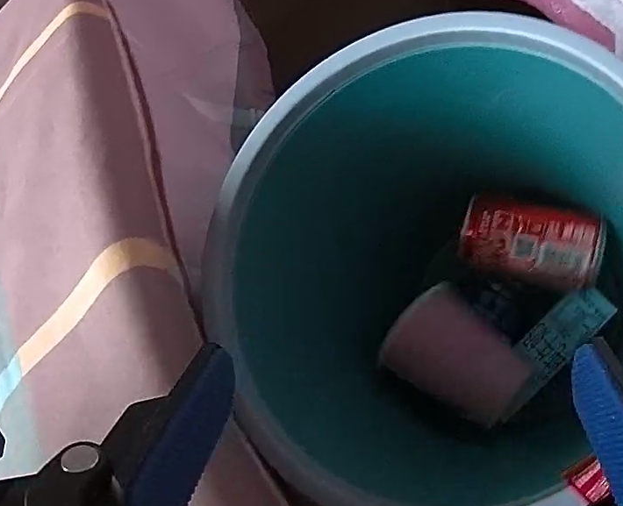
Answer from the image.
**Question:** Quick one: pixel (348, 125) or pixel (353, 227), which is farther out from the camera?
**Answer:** pixel (353, 227)

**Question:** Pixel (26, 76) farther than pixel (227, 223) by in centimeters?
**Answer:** about 5.7 centimetres

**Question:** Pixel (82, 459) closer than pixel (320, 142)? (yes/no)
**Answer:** yes

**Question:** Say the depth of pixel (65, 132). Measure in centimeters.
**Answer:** about 27.7 centimetres

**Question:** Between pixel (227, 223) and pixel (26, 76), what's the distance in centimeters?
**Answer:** about 19.9 centimetres

